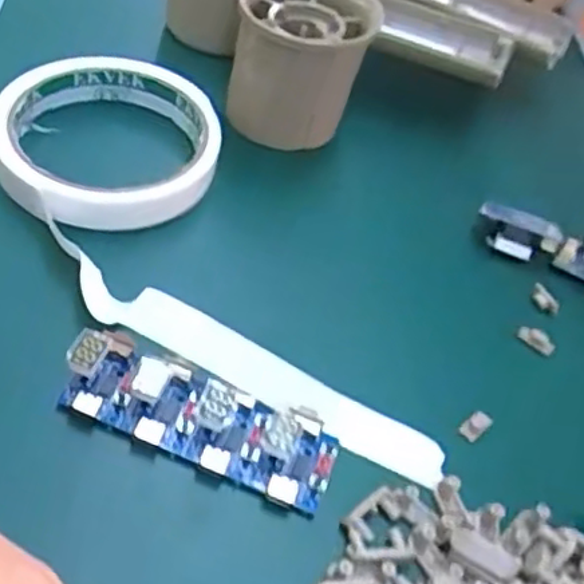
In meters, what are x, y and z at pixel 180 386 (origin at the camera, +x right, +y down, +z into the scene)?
(-0.037, 0.031, 0.246)

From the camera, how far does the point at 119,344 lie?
0.24 metres

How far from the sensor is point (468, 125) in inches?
14.53

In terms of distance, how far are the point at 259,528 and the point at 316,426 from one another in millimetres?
37

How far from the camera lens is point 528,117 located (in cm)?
38.1

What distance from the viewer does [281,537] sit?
0.23 m

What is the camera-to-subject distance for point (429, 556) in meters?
0.23

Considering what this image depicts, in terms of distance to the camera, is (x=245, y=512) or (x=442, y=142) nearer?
(x=245, y=512)

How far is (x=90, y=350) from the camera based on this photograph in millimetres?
235

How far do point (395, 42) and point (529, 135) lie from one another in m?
0.07

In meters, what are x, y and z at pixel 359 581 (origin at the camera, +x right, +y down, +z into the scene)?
(0.017, 0.081, 0.217)

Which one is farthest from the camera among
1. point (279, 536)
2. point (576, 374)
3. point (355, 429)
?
point (576, 374)

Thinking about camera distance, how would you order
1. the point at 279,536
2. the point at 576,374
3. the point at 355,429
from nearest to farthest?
the point at 279,536 < the point at 355,429 < the point at 576,374

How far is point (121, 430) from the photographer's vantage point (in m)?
0.23

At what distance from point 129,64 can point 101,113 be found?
0.03 metres

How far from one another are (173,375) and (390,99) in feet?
0.59

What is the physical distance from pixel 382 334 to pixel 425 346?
2.1cm

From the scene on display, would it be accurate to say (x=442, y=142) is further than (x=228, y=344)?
Yes

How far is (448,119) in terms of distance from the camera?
36.7 cm

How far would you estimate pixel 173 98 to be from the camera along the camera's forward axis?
0.34m

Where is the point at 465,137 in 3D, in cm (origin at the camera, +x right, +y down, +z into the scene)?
(7.1, -6.6, 36.9)

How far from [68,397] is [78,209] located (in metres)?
0.08

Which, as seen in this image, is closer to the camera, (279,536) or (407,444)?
(279,536)
